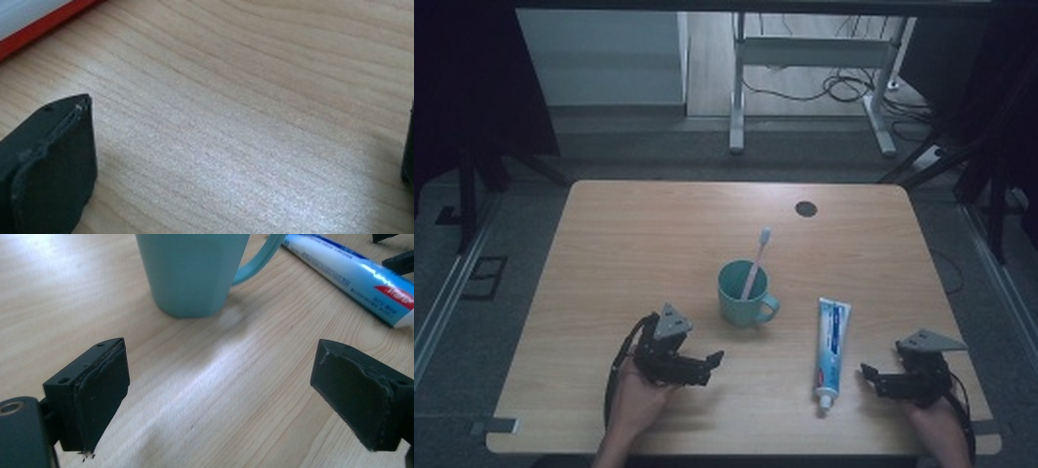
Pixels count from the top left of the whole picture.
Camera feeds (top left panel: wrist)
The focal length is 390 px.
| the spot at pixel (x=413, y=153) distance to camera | 0.08 m |
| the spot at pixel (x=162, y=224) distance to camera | 0.10 m |
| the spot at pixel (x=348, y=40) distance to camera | 0.12 m |
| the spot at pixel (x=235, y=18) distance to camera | 0.13 m |
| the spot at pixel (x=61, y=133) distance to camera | 0.07 m |
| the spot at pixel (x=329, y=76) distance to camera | 0.12 m |
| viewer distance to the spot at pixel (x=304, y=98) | 0.11 m |
